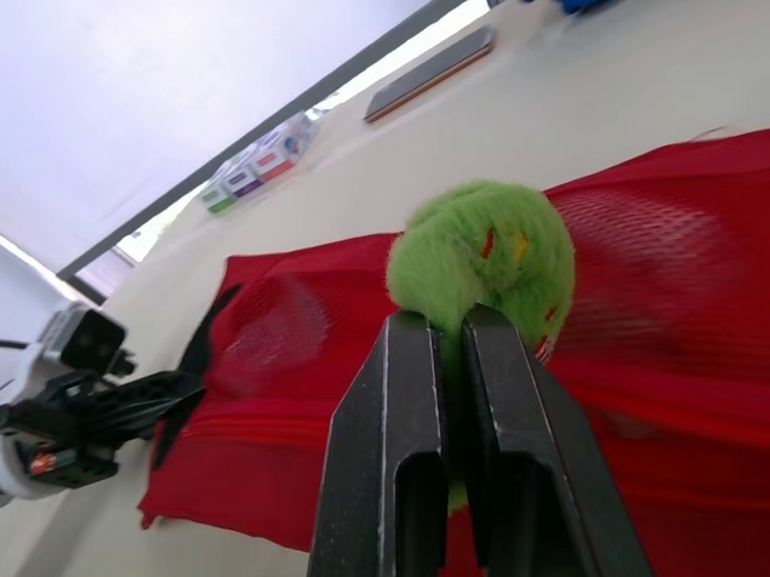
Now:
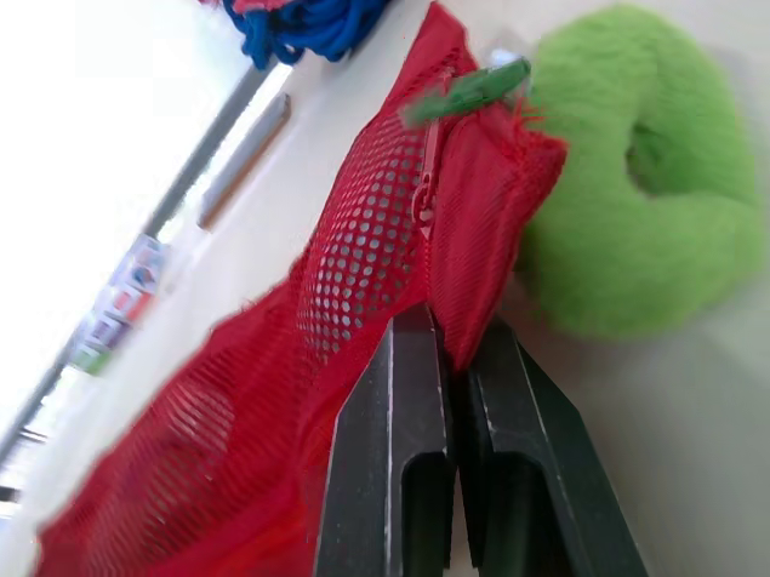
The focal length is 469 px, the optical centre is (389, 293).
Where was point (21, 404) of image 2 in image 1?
[125, 217]
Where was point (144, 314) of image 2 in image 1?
[279, 180]
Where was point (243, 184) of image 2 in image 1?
[424, 97]
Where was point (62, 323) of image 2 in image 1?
[186, 160]
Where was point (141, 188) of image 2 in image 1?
[303, 65]
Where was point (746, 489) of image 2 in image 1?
out of view
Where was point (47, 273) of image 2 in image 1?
[193, 111]
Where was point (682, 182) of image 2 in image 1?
out of view
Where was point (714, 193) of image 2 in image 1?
out of view
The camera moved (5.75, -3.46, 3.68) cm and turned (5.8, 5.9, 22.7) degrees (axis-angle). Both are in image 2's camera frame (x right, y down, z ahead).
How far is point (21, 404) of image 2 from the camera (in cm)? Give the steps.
In image 1: (125, 217)
Lens distortion: too large to triangulate
Depth by eye ~ 95.3 cm
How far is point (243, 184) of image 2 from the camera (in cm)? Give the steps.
In image 1: (424, 97)
Lens distortion: small
Corrected for the turn = (424, 97) rotated by (-5.8, -5.9, -22.7) degrees = (310, 160)
Shift in x = 310 - 243 = 67 px
Pixels from centre = 310 - 389 = -79 px
Depth = (focal length * move right - pixels from centre * move ahead) / shift = (469 * 5.75 - (-79) * 3.68) / 67 = (2696.75 - (-290.72)) / 67 = 2987.47 / 67 = 44.6 cm
